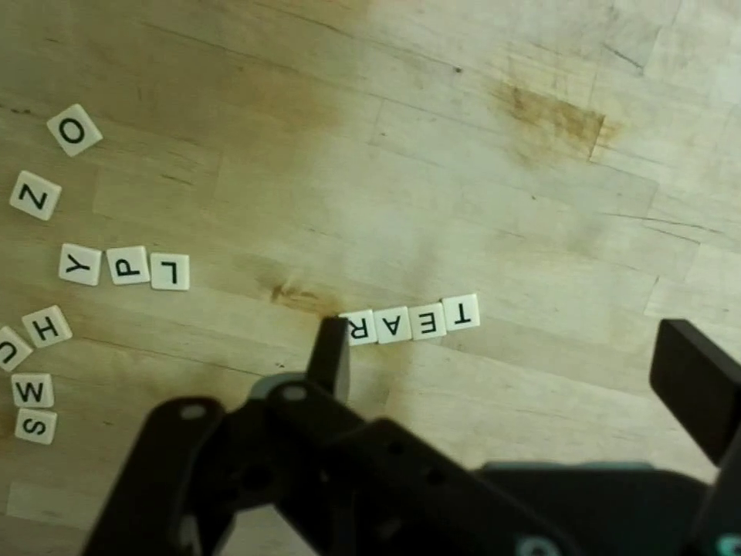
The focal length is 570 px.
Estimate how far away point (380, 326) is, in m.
0.31
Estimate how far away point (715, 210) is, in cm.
30.2
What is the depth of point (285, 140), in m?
0.28
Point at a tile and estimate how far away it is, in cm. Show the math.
Location: (74, 130)
Edge pixels: (58, 141), (90, 119)
Apparent span = sqrt((90 - 58)^2 + (141 - 119)^2) = 39 px
Real span ≈ 1.9 cm
Depth = focal length * real span / apparent span = 570 * 1.9 / 39 = 27.8 cm
